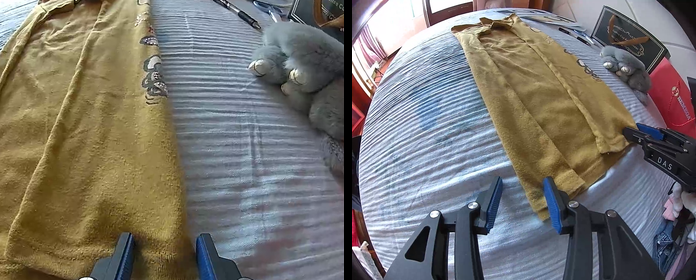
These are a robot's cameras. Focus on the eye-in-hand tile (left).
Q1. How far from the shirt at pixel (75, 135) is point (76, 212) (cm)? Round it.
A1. about 6 cm

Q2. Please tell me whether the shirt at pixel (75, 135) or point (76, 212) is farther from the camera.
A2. the shirt at pixel (75, 135)

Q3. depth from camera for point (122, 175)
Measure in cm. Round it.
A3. about 14 cm

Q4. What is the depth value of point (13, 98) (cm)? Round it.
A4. about 19 cm

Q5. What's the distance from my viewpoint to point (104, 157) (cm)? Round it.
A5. about 15 cm

